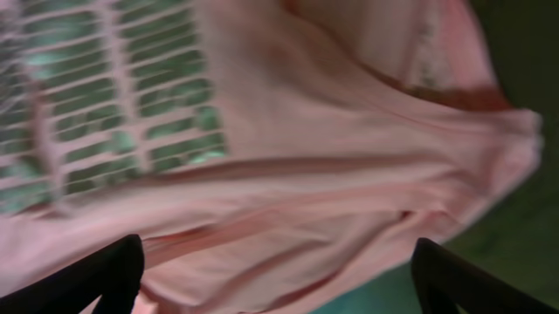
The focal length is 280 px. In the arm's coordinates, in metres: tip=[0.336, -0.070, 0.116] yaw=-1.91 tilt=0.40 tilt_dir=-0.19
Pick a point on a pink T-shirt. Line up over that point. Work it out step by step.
Pink T-shirt: pixel (298, 166)
Where the gripper would land: (287, 196)
Gap right in the picture ≈ 0.007 m
Gap up in the picture ≈ 0.024 m
Picture right, in the arm's axes = (cos(yaw), sin(yaw)) = (cos(-1.91), sin(-1.91)) = (-0.333, -0.943)
Picture up, in the arm's axes = (-sin(yaw), cos(yaw)) = (0.943, -0.333)
Move = gap right * picture right + gap up * picture up = 0.007 * (-0.333, -0.943) + 0.024 * (0.943, -0.333) = (0.020, -0.015) m
Goal = tip + move = (0.336, -0.070) + (0.020, -0.015) = (0.356, -0.085) m
Distance to move = sqrt(0.020^2 + (-0.015)^2) = 0.025 m
Lined up before the move (within 0.02 m)? 0.025 >= 0.02, so no
